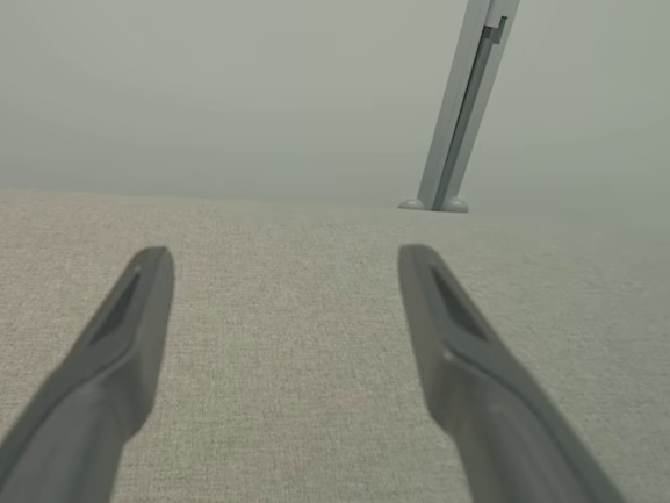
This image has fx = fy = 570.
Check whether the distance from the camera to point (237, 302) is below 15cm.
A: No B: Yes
A
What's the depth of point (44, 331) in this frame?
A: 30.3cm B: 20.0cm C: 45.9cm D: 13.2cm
A
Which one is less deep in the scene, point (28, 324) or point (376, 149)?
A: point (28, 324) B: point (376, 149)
A
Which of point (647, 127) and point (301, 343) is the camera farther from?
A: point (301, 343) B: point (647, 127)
B
